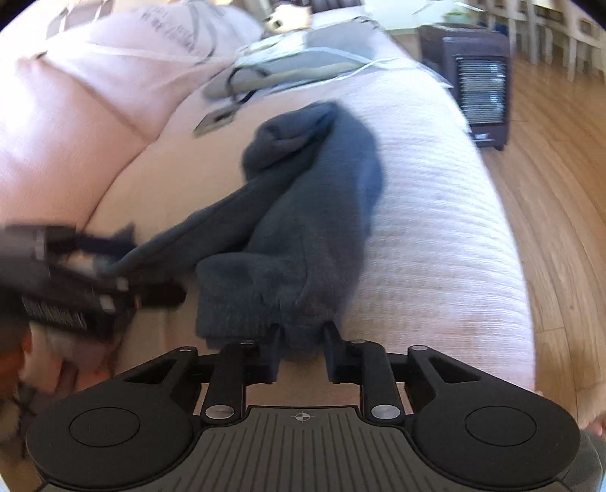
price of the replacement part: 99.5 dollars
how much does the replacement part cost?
the replacement part costs 99.5 dollars.

Please tell me the depth of the spot at pixel [500, 239] as seen from the camera. I need it in cm. No need to be exact. Return JSON.
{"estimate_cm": 19}

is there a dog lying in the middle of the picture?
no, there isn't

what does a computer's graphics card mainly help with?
drawing images on the screen

The spot at pixel [478, 246] — depth (cm)? No need to be exact. Return JSON.
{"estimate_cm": 18}

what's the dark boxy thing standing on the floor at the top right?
it looks like a portable heater with a grille on the front.

Does the spot at pixel [93, 214] appear closer to the camera than the dark heater located at [481, 87] in this picture? Return JSON.
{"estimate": true}

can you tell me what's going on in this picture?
a black gripper is held over a light-coloured couch with a crumpled dark grey-blue cloth on it, in a room with a wooden floor.

Estimate the camera's range to the spot at pixel [93, 168]. I need it in cm. No need to be exact. Return JSON.
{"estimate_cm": 44}

